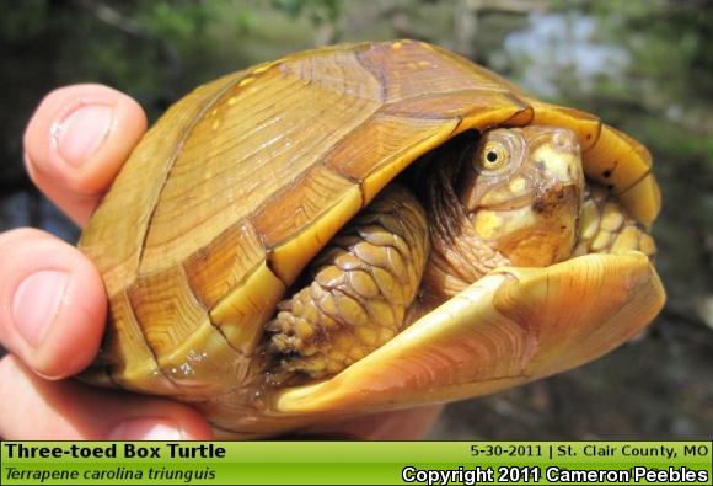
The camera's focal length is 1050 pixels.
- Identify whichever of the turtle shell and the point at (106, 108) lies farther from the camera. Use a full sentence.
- Of the pair the turtle shell and the point at (106, 108), the one farther out is the point at (106, 108).
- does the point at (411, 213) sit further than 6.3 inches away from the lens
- Yes.
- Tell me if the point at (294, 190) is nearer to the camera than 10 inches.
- Yes.
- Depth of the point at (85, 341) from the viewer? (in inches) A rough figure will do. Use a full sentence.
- The point at (85, 341) sits 9 inches from the camera.
